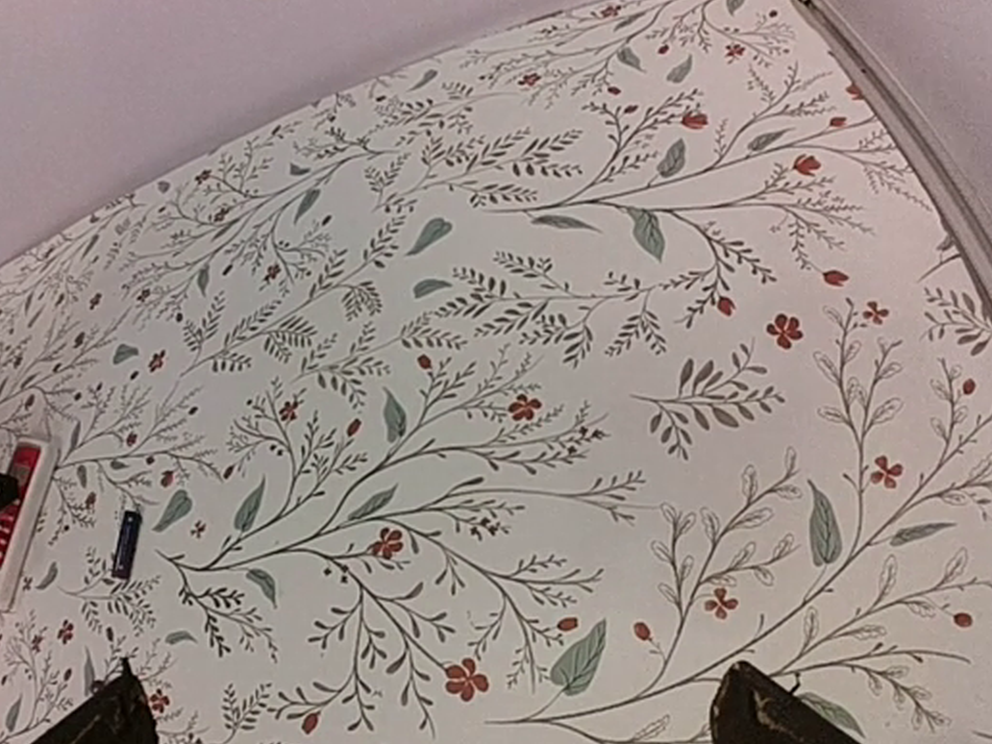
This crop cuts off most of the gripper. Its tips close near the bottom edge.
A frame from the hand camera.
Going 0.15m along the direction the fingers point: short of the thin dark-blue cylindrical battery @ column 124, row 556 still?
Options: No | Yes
Yes
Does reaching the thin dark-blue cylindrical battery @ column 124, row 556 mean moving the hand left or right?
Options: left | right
left
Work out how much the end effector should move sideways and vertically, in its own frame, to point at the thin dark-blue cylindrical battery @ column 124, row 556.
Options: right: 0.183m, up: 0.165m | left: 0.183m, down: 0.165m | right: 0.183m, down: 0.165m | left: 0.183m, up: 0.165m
left: 0.183m, down: 0.165m
